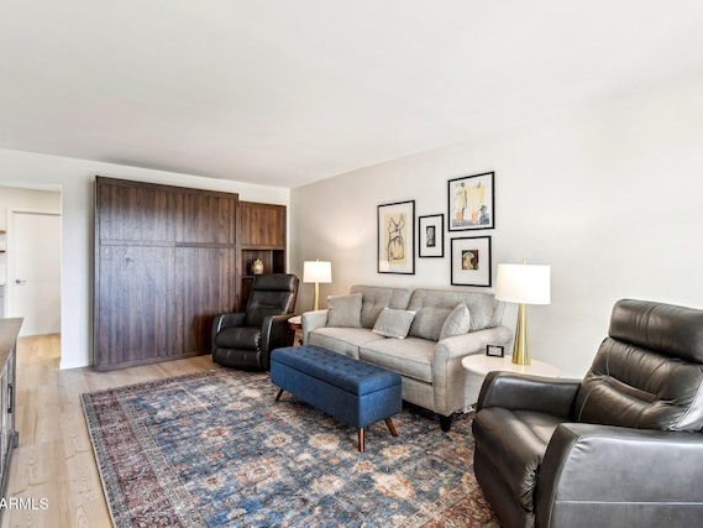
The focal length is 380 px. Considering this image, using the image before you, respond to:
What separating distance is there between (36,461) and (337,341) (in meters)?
2.24

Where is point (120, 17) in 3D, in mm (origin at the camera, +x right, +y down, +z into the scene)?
(-1102, -1174, 1813)

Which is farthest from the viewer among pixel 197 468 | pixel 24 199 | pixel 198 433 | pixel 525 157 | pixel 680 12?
pixel 24 199

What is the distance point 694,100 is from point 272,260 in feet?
16.7

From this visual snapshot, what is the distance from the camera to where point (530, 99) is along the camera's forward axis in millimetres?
2717

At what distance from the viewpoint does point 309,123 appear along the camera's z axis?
3.22m

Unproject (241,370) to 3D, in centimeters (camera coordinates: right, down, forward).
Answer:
(-123, 119, 423)

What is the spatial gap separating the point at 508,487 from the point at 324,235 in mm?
4162

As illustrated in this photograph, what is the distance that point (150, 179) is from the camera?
4.80 m

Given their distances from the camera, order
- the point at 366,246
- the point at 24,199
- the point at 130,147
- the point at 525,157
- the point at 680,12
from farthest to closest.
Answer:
the point at 24,199
the point at 366,246
the point at 130,147
the point at 525,157
the point at 680,12

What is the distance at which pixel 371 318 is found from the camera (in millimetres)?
4026

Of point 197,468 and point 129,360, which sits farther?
point 129,360

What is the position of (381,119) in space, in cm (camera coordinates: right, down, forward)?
(25, -120, 312)

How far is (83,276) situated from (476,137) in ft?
15.0

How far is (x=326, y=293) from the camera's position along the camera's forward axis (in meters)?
5.43

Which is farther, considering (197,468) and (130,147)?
(130,147)

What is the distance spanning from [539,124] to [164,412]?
3840 mm

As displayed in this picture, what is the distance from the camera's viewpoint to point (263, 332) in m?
4.16

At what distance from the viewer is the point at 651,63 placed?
2.21 m

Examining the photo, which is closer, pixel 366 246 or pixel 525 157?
pixel 525 157

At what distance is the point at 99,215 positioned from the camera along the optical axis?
4.17 metres

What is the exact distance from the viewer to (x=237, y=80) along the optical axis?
2.45m

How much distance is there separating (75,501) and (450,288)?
3.18 metres
